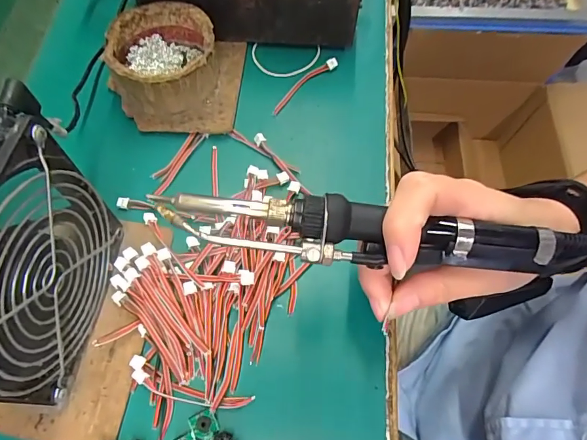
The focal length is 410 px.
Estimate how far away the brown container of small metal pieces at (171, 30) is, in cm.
32.7
